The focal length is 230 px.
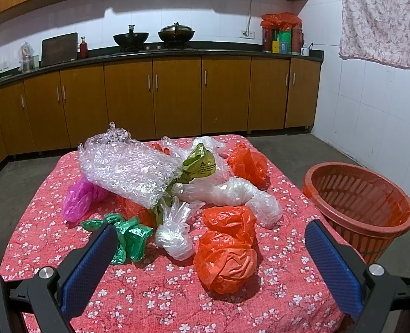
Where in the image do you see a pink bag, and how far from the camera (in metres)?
(79,198), 0.332 metres

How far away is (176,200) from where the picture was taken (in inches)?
12.70

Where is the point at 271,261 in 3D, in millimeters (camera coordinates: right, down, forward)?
(84, 122, 263)

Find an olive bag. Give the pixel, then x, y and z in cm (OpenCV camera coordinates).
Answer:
[200, 165], at (-0.8, -0.3, 36.9)

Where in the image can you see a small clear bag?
(174, 232)

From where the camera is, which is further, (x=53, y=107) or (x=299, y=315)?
(x=53, y=107)

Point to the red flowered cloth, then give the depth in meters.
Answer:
[154,316], 0.194 meters

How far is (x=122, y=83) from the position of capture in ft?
5.137

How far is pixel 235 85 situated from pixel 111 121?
1056 mm

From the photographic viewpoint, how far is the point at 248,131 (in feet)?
6.624

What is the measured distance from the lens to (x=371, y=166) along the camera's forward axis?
1.403 metres

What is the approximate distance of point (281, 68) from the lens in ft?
5.742

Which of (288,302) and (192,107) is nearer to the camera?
(288,302)

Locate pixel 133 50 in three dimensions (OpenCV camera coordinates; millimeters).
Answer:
(-615, -987, 1678)

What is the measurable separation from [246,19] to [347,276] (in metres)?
2.509

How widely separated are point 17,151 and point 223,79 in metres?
2.000

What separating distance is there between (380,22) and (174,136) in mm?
1936

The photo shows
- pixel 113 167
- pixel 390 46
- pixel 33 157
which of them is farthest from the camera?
pixel 33 157

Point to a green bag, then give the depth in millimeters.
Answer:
[126, 237], 257 millimeters

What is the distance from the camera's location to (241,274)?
20.6 cm

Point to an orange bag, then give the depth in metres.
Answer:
(229, 250), 0.216 metres

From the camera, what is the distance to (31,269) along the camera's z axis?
22.5cm

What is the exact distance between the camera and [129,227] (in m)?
0.263
